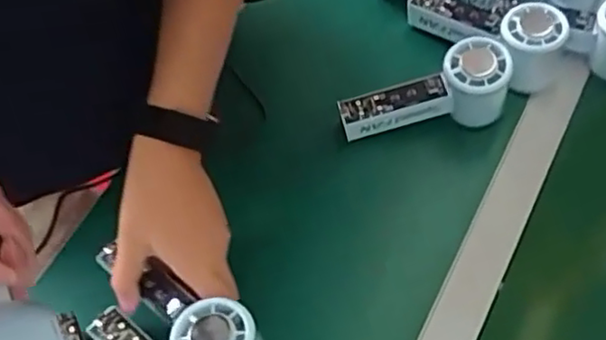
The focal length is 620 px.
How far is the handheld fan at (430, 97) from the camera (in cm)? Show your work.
Edges: (347, 141), (512, 59)
Real size ≈ 16.3 cm
Size in pixels = √((512 − 347)² + (141 − 59)²) = 184 px
Distance = focal length × real size ÷ size in pixels = 620 × 16.3 ÷ 184 = 54.9 cm
